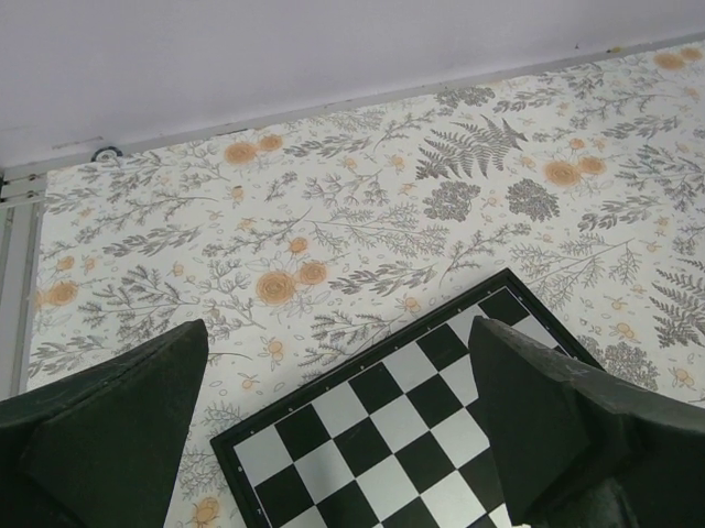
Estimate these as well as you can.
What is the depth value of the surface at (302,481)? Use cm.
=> About 36.3 centimeters.
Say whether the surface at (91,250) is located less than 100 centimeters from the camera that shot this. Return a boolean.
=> True
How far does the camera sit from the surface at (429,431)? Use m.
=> About 0.383 meters.
